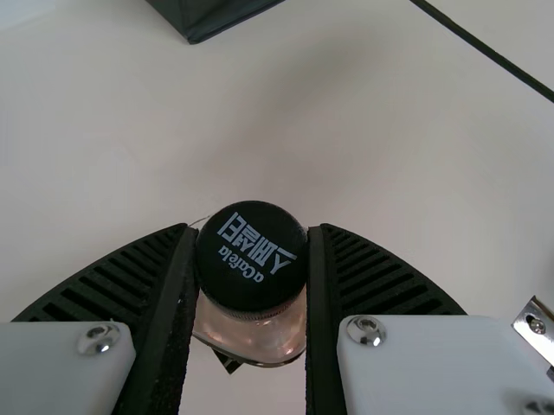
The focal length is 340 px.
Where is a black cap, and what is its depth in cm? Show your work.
Location: (253, 244)
Edge pixels: (251, 201), (251, 315)
Apparent size = 315 - 201 = 114 px
True size ≈ 3.9 cm
Depth = focal length × true size / apparent size = 340 × 3.9 / 114 = 11.6 cm
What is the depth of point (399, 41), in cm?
41.3
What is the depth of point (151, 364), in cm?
6.9
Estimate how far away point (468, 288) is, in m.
0.29
